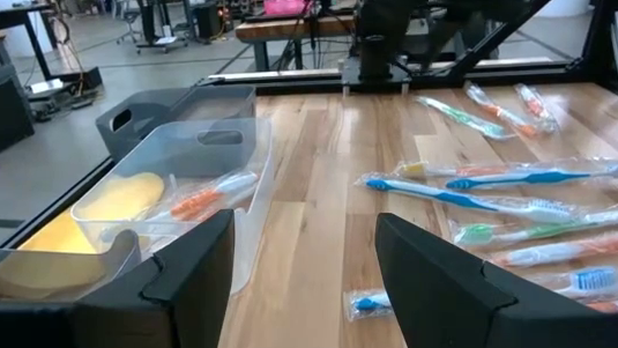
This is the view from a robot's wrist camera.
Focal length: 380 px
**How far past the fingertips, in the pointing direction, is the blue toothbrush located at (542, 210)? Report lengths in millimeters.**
approximately 201 mm

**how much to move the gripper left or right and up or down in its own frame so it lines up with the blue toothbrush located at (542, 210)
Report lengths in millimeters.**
right: 226 mm; down: 91 mm

